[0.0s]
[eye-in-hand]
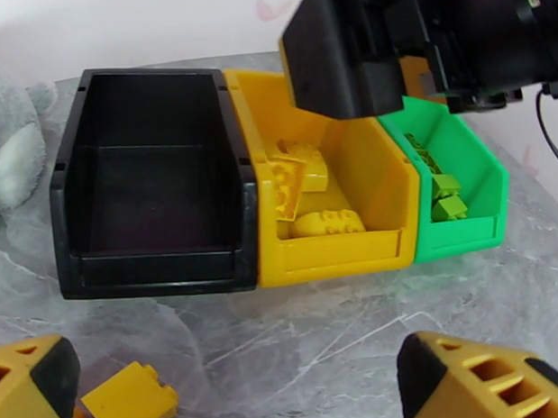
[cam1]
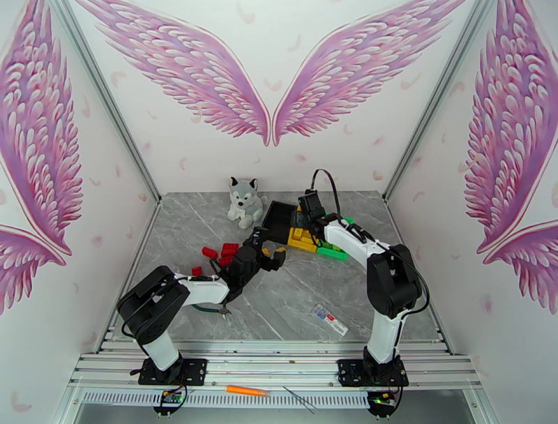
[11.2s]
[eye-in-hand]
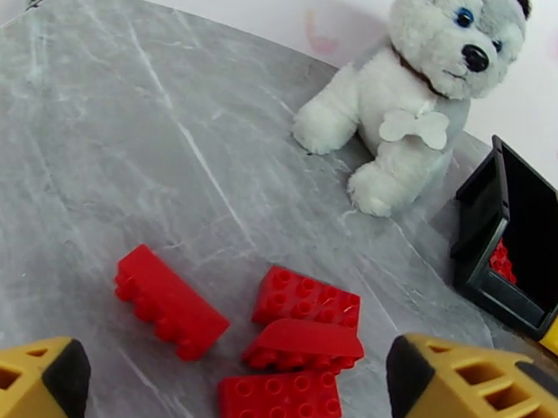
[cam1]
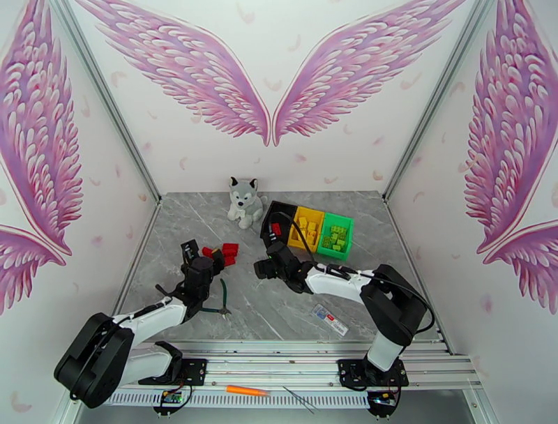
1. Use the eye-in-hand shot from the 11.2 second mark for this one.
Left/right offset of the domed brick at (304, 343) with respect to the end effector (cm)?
3.2 right
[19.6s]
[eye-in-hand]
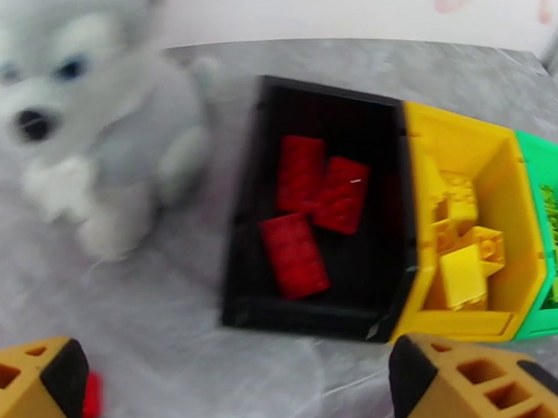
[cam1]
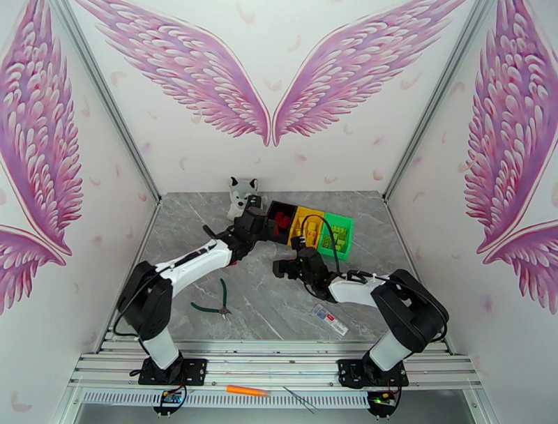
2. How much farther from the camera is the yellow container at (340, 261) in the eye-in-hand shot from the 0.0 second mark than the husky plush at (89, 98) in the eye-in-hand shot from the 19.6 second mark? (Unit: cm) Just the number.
7.3
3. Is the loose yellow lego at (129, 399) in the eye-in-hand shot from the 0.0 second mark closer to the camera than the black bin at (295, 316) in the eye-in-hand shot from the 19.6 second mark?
Yes
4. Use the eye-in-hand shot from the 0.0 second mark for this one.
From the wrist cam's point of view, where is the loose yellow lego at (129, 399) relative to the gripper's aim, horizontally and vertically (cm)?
5.7 left, 8.8 down
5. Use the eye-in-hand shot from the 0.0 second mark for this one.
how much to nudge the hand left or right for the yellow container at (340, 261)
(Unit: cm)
6.4 right
